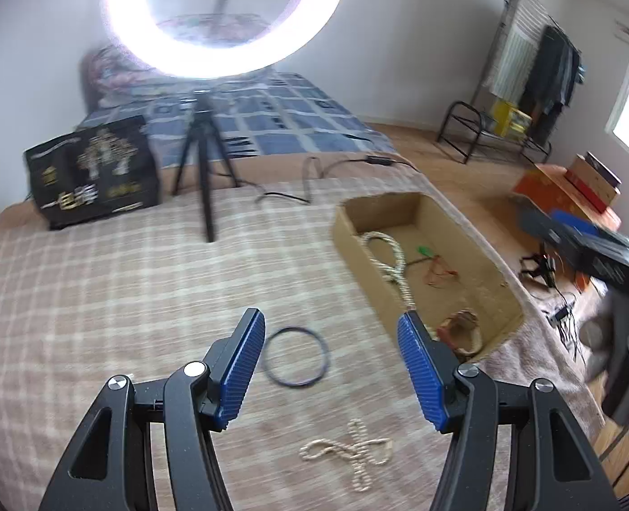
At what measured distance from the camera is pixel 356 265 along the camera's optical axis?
0.34m

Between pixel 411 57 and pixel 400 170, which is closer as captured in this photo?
pixel 400 170

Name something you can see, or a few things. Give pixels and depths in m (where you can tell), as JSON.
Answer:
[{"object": "checked blanket", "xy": [103, 284], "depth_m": 0.279}, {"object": "dark ring", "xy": [296, 356]}, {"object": "loose bead string", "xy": [351, 450]}]

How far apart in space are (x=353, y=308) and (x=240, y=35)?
1.156 feet

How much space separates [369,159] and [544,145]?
2.32 metres

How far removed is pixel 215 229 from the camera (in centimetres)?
37.6

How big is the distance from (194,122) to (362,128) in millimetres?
623

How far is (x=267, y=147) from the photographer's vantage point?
60.2 cm

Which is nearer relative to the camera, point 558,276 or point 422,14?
point 558,276

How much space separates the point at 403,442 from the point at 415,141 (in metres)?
1.84

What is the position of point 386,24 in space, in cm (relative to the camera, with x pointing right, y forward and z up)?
(41.6, 120.0, 139.8)

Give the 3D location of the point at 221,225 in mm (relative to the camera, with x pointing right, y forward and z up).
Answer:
(-135, 387, 43)

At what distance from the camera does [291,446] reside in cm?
21.0

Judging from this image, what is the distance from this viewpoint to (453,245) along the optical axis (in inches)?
15.21

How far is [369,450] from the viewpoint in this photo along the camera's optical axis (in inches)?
8.45

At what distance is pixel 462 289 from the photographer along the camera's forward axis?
0.37m

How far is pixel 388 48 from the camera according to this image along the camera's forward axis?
1.34 meters

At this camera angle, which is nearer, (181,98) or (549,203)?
(181,98)
